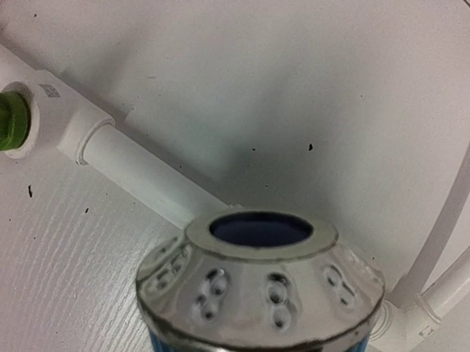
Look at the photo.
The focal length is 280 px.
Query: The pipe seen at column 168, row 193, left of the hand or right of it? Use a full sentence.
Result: Aligning the TCP with the pipe seen at column 168, row 193 requires a shift to the left.
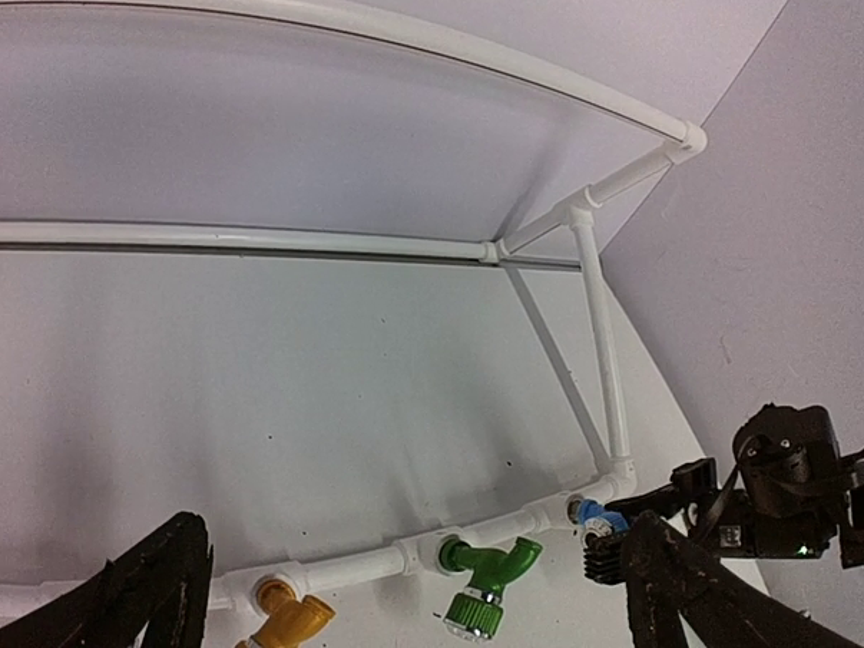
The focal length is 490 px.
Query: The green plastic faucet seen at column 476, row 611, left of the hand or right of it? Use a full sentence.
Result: Aligning the TCP with the green plastic faucet seen at column 476, row 611 requires a shift to the right.
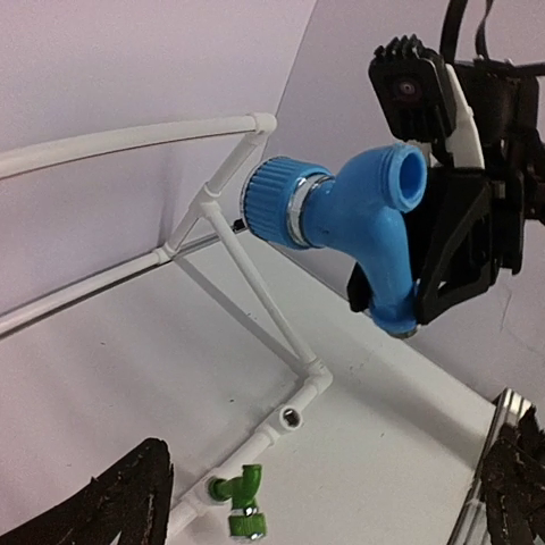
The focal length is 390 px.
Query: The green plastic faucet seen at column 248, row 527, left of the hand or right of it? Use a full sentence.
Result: Aligning the TCP with the green plastic faucet seen at column 248, row 527 requires a shift to the left.
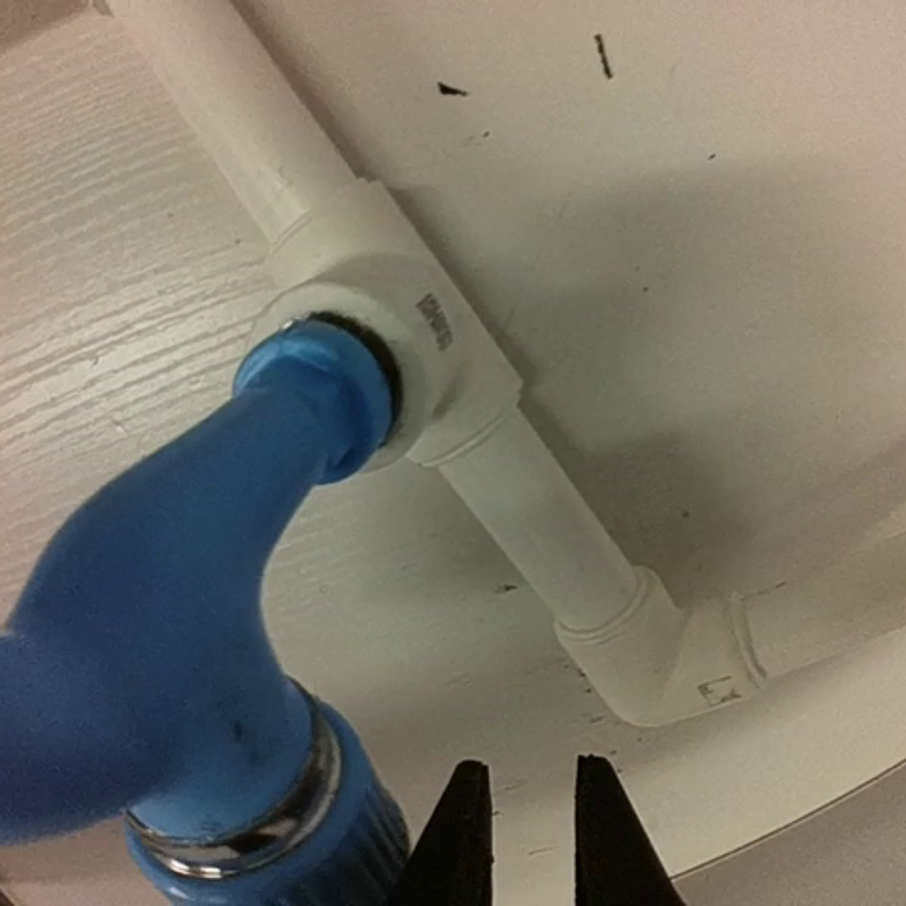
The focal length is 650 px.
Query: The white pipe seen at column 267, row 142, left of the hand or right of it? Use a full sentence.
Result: Aligning the TCP with the white pipe seen at column 267, row 142 requires a shift to the left.
